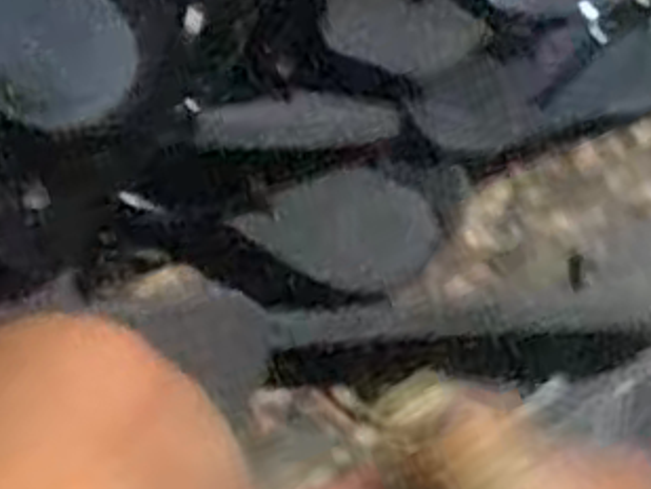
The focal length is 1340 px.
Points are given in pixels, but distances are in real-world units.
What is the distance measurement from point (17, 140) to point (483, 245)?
265 millimetres

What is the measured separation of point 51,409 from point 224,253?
246 millimetres

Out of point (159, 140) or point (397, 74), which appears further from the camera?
point (397, 74)

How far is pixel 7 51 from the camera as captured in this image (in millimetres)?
587

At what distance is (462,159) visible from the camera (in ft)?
2.32

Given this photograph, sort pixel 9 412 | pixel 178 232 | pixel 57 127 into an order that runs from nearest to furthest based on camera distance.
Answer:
1. pixel 9 412
2. pixel 57 127
3. pixel 178 232

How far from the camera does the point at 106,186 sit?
0.64 metres

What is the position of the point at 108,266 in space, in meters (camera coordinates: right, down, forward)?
(-0.109, 0.011, 0.681)

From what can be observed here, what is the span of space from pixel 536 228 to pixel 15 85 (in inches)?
11.79

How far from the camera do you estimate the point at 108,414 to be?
47.1cm

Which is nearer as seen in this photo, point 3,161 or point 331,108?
point 3,161

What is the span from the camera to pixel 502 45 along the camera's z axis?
0.71 meters

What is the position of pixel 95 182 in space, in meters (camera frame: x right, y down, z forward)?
(-0.109, -0.030, 0.638)

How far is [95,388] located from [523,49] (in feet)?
1.12

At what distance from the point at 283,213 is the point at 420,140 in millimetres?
81

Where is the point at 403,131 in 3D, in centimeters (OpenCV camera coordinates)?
(4.0, -5.9, 69.2)

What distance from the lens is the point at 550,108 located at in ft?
2.32

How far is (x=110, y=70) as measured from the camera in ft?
1.97

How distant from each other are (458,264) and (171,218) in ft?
0.54

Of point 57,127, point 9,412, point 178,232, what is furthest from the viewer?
point 178,232

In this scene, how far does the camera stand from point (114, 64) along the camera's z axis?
59.9 cm

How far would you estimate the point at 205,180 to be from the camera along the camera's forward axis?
66.9 centimetres
